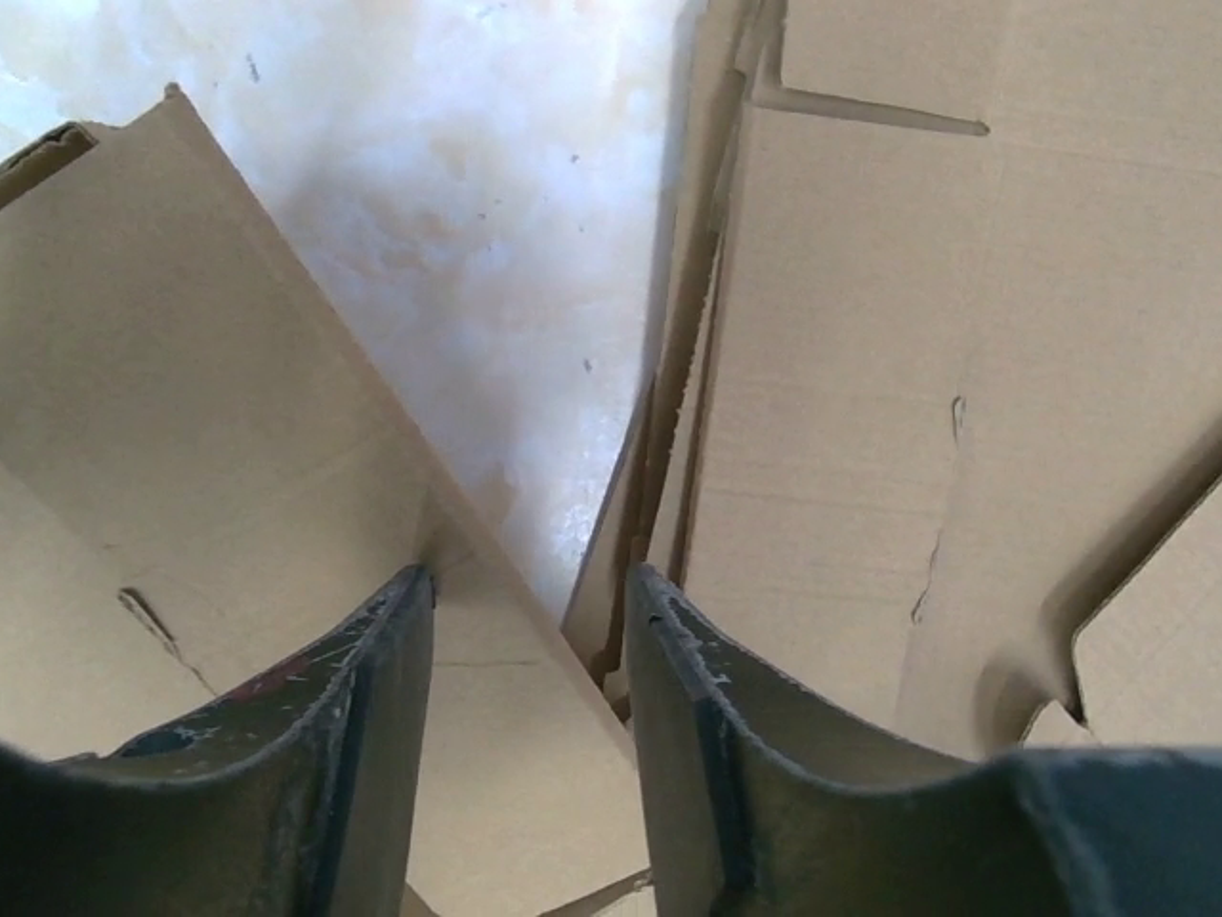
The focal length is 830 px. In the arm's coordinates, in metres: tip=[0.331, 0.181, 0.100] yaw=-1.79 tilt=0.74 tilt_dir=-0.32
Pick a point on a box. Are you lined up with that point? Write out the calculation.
Box: pixel (86, 411)
Going straight down, the gripper lands at: (526, 571)
Error right in the picture ≈ -0.071 m
Error up in the picture ≈ 0.030 m
Picture right, in the arm's axes = (cos(yaw), sin(yaw)) = (cos(-1.79), sin(-1.79)) = (-0.217, -0.976)
Picture up, in the arm's axes = (-sin(yaw), cos(yaw)) = (0.976, -0.217)
Move = error right × picture right + error up × picture up = -0.071 × (-0.217, -0.976) + 0.030 × (0.976, -0.217) = (0.045, 0.063) m
Target = tip + move = (0.331, 0.181) + (0.045, 0.063) = (0.376, 0.244) m
Distance to move = √(0.045² + 0.063²) = 0.077 m
Lined up (within 0.02 m)? 0.077 ≥ 0.02, so no
